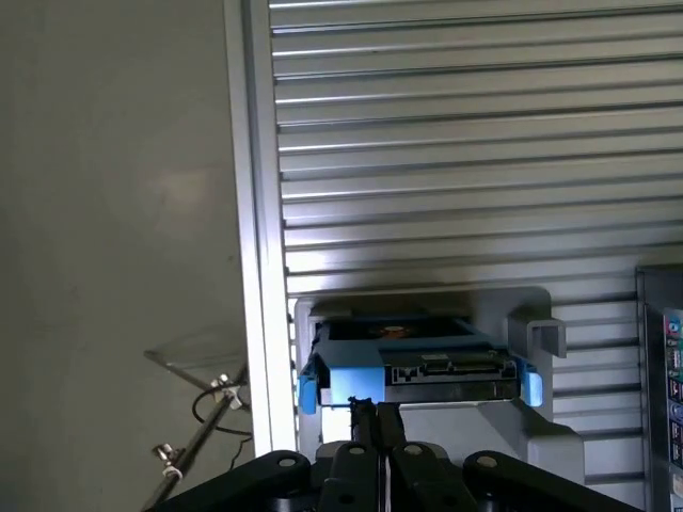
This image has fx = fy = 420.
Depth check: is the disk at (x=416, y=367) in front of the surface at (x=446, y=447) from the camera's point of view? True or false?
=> true
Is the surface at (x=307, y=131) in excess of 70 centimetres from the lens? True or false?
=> false
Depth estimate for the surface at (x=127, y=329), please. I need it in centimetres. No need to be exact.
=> I'd estimate 121 centimetres.
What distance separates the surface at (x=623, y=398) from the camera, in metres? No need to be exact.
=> It's roughly 0.36 metres from the lens.
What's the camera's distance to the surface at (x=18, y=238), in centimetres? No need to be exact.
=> About 121 centimetres.
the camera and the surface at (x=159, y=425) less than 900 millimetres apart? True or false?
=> false
